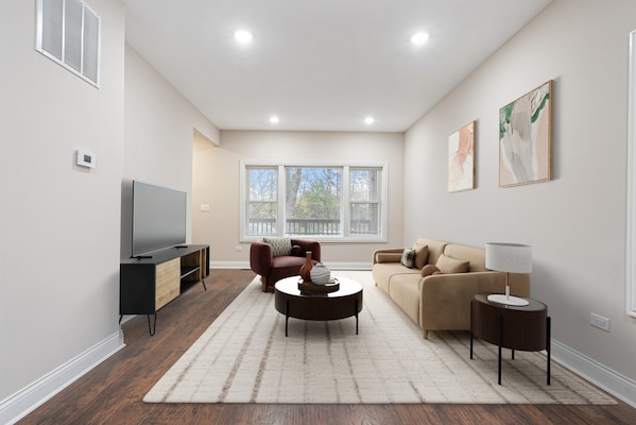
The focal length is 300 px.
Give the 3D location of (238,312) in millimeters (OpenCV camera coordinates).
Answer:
(-937, 1180, 3535)

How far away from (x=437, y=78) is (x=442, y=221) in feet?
6.77

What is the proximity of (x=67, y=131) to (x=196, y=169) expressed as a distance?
4400 millimetres

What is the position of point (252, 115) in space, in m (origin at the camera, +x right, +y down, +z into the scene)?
(-1.19, -1.76, 5.48)

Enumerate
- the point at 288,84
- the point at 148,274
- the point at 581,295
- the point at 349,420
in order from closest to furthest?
the point at 349,420 < the point at 581,295 < the point at 148,274 < the point at 288,84

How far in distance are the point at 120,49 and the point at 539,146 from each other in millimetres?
3757

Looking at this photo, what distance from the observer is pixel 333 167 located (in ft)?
21.6

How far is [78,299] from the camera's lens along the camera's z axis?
2161 mm

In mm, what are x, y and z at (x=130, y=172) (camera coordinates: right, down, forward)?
(-2041, -432, 3272)

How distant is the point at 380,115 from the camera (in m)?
5.46

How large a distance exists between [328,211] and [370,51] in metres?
3.76

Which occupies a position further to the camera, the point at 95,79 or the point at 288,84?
the point at 288,84

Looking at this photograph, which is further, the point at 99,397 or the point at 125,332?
the point at 125,332

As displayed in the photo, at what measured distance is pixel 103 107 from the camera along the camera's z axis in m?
2.44

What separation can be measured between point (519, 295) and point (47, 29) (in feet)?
13.3

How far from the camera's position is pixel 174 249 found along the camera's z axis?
3948mm

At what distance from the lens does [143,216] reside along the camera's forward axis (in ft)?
10.8

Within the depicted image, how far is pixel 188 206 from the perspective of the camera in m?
4.79

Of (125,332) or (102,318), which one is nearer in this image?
(102,318)

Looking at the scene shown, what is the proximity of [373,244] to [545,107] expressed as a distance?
4337mm

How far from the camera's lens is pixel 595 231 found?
2.16 m

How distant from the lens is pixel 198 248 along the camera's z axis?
162 inches

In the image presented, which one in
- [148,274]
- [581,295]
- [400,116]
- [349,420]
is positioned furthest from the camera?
[400,116]
